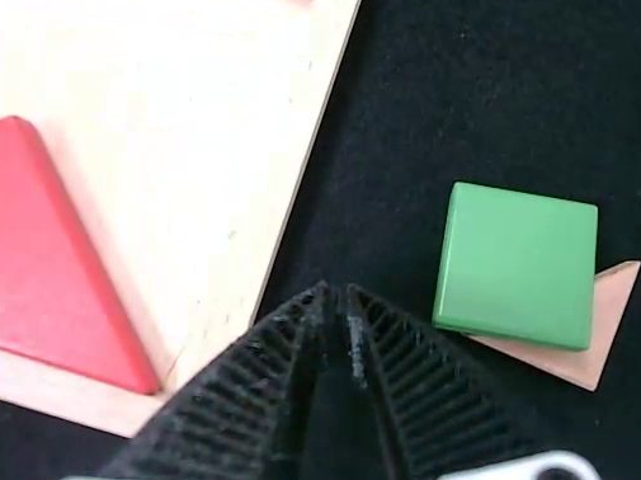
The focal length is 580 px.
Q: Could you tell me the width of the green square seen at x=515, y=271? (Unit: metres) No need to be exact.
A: ~0.03 metres
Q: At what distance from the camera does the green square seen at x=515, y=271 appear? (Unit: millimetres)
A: ~131 millimetres
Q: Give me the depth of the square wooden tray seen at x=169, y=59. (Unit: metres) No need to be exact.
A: ~0.14 metres
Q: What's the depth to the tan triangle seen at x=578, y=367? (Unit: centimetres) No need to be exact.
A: ~14 centimetres
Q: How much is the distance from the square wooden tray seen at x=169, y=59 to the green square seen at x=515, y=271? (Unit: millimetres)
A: ~96 millimetres
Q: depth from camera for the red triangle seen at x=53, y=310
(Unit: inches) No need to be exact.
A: ~5 inches
